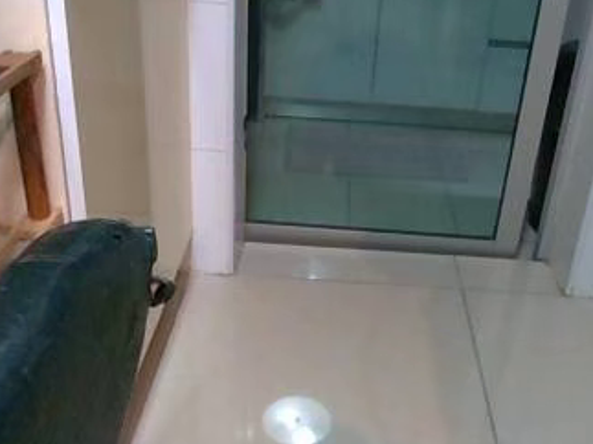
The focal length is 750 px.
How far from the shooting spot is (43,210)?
80.9cm

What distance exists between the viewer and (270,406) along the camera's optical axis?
3.783 feet

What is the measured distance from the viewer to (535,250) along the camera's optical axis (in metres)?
1.490

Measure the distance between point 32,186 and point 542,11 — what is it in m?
0.914

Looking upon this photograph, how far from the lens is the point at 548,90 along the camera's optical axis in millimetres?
1332

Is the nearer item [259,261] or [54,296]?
[54,296]

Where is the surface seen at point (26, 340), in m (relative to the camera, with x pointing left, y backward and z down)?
(0.024, -0.069, 0.010)

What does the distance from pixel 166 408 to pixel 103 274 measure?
1.112 metres

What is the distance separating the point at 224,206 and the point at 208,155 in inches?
4.11

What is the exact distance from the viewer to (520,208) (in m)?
1.448

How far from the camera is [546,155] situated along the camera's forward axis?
1421 millimetres

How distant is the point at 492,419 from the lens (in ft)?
3.695

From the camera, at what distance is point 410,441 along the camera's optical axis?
1.090 metres

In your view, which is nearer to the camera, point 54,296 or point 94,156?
point 54,296

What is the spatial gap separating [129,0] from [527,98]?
0.769 metres

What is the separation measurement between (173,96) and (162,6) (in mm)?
154

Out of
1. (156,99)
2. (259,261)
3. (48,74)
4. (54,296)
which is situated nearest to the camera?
(54,296)

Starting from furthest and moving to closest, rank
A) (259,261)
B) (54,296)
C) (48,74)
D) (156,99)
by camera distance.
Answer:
1. (259,261)
2. (156,99)
3. (48,74)
4. (54,296)

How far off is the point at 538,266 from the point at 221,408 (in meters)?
0.727

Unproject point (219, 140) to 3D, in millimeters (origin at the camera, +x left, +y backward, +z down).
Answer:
(132, -1289, -142)

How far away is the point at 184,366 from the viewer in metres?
1.232

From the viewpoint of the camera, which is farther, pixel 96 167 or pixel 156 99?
pixel 156 99

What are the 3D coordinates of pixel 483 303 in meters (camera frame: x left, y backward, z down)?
(-0.350, -1.386, 0.152)
